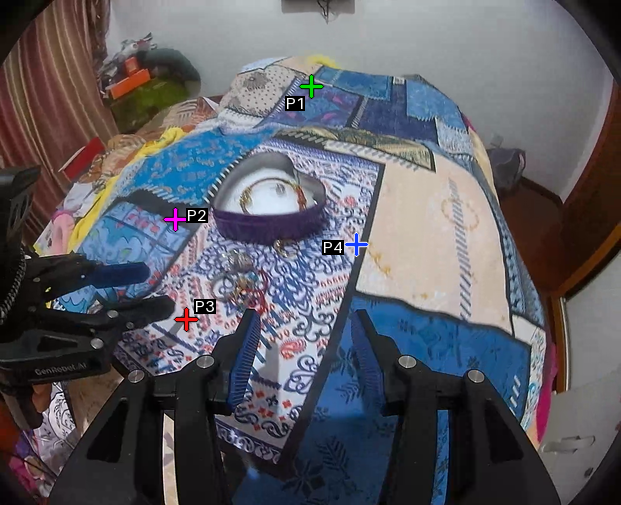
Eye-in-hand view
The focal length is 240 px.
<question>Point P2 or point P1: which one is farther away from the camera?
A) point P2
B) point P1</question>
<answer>B</answer>
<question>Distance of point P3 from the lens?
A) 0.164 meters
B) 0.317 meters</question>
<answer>A</answer>
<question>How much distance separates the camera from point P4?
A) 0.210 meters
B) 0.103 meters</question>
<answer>A</answer>
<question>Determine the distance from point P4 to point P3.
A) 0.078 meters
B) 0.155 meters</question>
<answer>B</answer>
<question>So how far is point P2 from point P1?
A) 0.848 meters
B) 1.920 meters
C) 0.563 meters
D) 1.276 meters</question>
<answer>C</answer>
